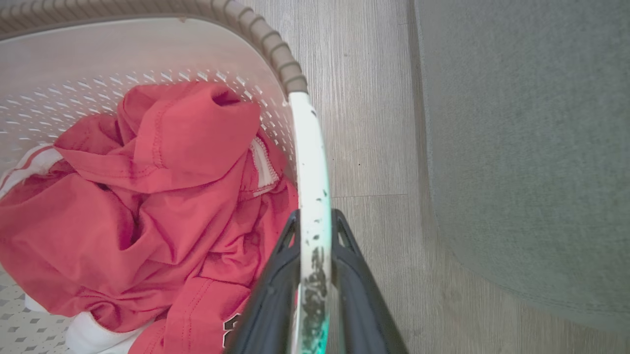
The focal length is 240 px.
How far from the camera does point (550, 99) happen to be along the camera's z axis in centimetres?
14.4

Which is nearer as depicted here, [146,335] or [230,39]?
[230,39]

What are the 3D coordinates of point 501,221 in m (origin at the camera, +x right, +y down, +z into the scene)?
(0.148, 0.037, 0.189)

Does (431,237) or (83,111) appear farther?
(431,237)

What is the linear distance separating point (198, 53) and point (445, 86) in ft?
0.73

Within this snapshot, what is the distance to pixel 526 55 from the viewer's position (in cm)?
15.4

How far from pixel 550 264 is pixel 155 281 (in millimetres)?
284

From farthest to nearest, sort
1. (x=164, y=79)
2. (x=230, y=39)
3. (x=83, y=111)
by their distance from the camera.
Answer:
1. (x=83, y=111)
2. (x=164, y=79)
3. (x=230, y=39)

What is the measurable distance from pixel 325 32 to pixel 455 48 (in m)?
0.32

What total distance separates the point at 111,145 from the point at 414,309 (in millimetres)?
480

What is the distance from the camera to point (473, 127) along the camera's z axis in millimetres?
204

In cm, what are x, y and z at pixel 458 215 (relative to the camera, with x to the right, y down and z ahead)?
(14.8, 4.1, 24.9)

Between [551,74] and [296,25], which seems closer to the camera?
[551,74]

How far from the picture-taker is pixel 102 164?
0.558ft

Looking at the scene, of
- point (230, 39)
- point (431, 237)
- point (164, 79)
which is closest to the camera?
point (230, 39)

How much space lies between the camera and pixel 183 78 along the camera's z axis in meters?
0.16

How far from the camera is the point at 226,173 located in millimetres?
171

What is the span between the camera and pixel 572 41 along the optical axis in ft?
0.43

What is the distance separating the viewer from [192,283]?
0.593 feet

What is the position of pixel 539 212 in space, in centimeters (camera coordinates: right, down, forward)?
(14.9, 2.4, 15.7)

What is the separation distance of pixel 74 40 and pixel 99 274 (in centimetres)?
15.6

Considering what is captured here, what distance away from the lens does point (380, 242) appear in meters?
0.43

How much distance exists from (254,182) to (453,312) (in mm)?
438
